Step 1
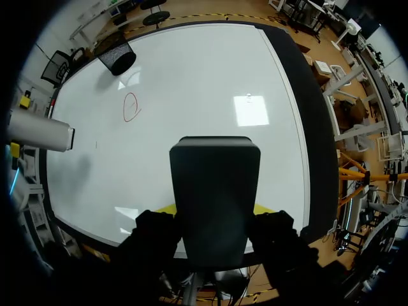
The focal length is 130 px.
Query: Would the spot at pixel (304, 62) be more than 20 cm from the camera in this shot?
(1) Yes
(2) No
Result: (1)
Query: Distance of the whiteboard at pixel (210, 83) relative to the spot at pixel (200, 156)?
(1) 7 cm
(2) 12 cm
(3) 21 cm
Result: (3)
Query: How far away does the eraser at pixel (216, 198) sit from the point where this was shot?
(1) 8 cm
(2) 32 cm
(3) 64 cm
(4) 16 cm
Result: (1)
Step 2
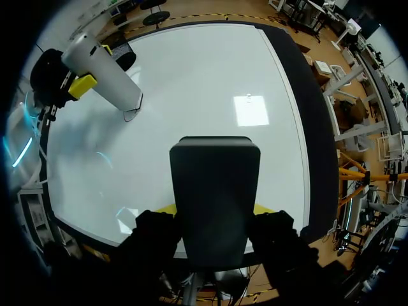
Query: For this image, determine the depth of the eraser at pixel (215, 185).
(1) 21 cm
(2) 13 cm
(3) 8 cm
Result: (3)
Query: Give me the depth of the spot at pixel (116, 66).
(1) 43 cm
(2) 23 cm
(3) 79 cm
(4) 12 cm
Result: (4)
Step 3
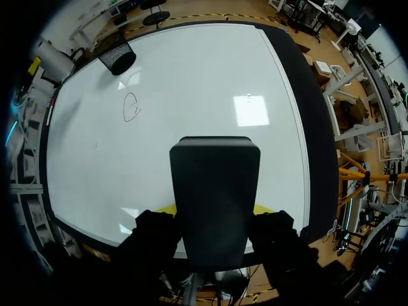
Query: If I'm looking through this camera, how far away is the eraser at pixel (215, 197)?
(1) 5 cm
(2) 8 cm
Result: (2)
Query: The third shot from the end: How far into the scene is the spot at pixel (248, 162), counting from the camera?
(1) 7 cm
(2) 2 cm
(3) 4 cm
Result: (1)
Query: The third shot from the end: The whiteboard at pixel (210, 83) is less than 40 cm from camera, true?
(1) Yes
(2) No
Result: (1)
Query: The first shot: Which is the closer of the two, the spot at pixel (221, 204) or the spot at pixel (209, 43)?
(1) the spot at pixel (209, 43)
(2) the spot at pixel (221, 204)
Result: (2)
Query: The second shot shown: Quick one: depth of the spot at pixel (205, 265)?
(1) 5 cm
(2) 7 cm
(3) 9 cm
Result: (3)
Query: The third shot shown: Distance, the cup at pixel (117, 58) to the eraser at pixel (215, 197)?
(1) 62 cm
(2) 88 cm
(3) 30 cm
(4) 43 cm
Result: (4)
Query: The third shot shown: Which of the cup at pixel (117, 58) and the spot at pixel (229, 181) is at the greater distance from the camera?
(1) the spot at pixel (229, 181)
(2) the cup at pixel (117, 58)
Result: (2)
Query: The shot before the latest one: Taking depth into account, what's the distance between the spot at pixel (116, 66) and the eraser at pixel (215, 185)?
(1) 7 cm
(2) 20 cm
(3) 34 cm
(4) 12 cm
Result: (2)
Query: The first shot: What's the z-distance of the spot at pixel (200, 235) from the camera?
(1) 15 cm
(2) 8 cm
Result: (2)
